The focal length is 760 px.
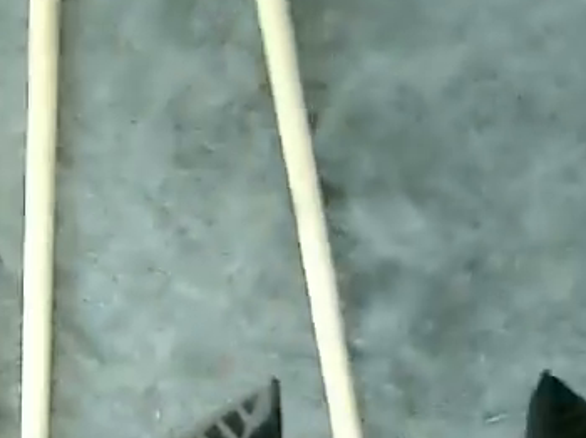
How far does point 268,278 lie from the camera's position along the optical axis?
0.15 m

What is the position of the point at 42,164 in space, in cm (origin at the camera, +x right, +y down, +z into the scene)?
(-4.7, -1.0, 14.7)

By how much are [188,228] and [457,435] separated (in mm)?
70

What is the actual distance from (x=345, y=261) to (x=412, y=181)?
0.066 feet

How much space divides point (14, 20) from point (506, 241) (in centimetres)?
9.8

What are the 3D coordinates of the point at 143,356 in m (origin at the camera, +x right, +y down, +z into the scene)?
(-0.030, 0.028, 0.155)

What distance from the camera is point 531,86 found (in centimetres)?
13.4

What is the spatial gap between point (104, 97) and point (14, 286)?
0.04 meters

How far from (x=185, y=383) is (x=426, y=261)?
55 millimetres

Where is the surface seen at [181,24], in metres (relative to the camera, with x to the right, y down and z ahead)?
(-0.019, -0.034, 0.137)

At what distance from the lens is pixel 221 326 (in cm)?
15.1

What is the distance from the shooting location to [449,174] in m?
0.14

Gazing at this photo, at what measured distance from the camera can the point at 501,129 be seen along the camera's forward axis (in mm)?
137

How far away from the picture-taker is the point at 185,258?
14.8 centimetres

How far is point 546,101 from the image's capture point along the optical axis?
5.29 inches

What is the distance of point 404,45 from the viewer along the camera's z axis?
0.13 meters

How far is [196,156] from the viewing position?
0.14 meters

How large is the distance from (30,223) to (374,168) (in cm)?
6.7
